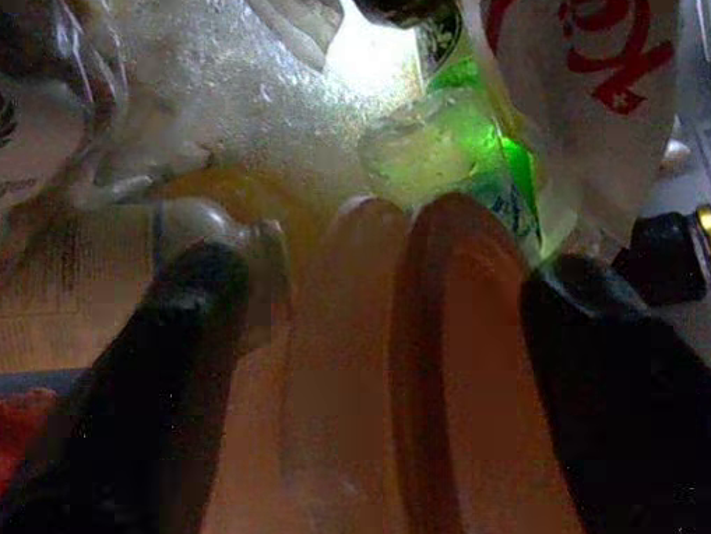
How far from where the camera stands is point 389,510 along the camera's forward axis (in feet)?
0.261

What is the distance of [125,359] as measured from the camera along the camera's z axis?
0.067 m

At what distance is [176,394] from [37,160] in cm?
8.6

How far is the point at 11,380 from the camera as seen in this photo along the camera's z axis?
19.8 cm

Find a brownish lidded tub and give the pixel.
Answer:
[449, 385]

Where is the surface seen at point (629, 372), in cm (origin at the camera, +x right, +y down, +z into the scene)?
(3.4, 1.3, 7.0)

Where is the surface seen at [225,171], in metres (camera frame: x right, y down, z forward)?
(-0.057, -0.042, 0.247)

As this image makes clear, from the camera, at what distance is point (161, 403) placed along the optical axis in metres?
0.063

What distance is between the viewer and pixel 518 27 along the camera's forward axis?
167mm

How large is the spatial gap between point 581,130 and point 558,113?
16 millimetres

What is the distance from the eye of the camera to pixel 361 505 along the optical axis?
0.082 meters

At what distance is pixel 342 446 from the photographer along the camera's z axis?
0.283 ft

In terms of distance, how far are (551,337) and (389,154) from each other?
0.143 meters

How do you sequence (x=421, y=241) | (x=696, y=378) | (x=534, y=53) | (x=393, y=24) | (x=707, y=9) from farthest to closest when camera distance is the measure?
1. (x=707, y=9)
2. (x=393, y=24)
3. (x=534, y=53)
4. (x=421, y=241)
5. (x=696, y=378)

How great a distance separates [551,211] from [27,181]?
189 mm

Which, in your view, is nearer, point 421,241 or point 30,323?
point 421,241

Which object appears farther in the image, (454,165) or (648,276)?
(648,276)

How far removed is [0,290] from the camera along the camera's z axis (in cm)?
18.2
